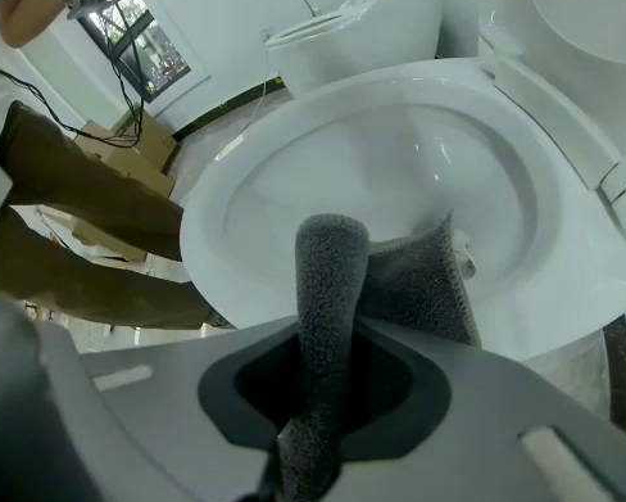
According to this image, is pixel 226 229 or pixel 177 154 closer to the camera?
pixel 226 229

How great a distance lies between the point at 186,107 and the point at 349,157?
5.529 ft

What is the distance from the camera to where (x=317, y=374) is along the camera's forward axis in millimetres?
89

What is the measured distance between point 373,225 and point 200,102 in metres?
1.67

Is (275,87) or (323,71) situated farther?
(275,87)

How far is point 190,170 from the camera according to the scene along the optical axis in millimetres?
1132

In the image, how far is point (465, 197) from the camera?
270 mm

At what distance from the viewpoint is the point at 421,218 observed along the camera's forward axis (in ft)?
1.14

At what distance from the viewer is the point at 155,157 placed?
3.961 feet

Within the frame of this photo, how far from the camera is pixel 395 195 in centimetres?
32.9

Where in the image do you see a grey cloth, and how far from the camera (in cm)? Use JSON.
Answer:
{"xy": [331, 271], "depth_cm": 8.6}

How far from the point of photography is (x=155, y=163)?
121.9 cm

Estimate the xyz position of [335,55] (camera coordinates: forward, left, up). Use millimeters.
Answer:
(432, -59, 618)

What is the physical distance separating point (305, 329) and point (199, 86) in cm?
175.9

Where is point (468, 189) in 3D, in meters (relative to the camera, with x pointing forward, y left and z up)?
(0.258, -0.265, 0.098)

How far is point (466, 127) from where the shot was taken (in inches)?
7.53

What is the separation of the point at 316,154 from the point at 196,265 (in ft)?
0.78

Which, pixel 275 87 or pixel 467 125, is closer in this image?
pixel 467 125
